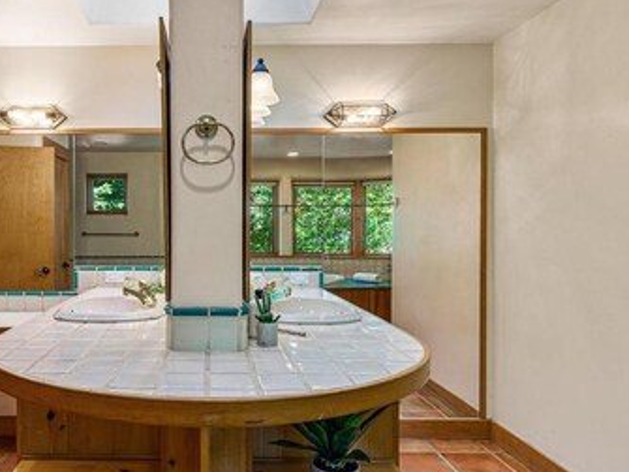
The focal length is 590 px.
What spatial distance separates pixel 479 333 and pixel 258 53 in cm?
208

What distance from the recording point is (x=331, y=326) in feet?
7.48

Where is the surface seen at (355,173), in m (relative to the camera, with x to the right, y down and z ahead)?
(0.22, -0.36, 3.62)

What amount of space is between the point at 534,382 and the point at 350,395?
2.13 m

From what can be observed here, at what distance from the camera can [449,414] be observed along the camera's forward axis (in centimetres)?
369

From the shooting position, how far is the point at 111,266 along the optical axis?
335 cm

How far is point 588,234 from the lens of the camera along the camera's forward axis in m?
2.83

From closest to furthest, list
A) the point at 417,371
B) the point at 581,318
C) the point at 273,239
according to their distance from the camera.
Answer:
the point at 417,371 < the point at 581,318 < the point at 273,239

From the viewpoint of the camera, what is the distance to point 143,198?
3.34m

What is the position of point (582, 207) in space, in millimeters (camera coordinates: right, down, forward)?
(1157, -116, 2878)

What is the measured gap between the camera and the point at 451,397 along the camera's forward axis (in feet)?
12.3

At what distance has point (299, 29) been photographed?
323cm

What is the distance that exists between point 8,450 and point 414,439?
7.68ft

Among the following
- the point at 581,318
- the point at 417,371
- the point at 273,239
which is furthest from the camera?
the point at 273,239

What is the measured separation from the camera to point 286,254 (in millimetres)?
3533

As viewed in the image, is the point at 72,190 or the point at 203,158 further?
the point at 72,190

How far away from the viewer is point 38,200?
3.31m

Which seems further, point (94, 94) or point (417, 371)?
point (94, 94)

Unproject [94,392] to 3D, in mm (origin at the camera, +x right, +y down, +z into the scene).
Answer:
(-507, 361, 1287)

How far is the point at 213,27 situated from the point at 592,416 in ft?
7.49

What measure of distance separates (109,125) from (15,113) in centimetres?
54

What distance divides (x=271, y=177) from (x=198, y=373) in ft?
7.05

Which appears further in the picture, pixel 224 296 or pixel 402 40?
pixel 402 40
